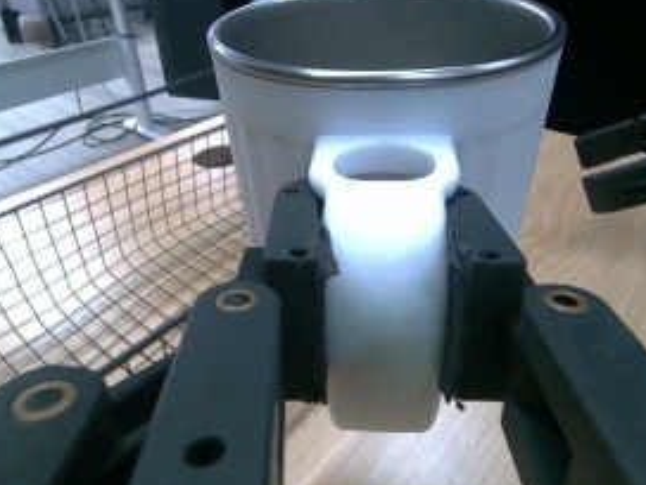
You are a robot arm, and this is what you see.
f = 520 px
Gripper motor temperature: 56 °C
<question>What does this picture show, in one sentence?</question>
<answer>A black robotic gripper is grasping the handle of a white cup with a shiny metallic rim, with a wire mesh basket and a wooden tabletop around it.</answer>
<question>Of the spot at pixel column 53, row 139 and the spot at pixel column 407, row 381, which one is farther from the camera?</question>
<answer>The spot at pixel column 53, row 139</answer>
<question>What distance is the mug @ column 383, row 98 from the camera at? Roughly is fine.</question>
<answer>10 cm</answer>
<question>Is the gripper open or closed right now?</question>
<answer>Closed around a handle</answer>
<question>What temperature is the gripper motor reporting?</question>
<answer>The gripper motor is reporting 56 °C.</answer>
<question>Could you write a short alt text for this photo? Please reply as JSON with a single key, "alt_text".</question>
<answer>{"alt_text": "A black robot gripper holding a white cup by its handle above a wooden table, with a wire mesh basket to the left."}</answer>
<question>How far apart are the mug @ column 383, row 98 and the white handle @ column 383, row 291 in real space, point to point? Roughly is fine.</question>
<answer>4 cm</answer>
<question>When you look at this picture and think about how far things are from the camera, which would you say is nearer, the spot at pixel column 13, row 155 or the white handle @ column 383, row 291?</question>
<answer>The white handle @ column 383, row 291</answer>
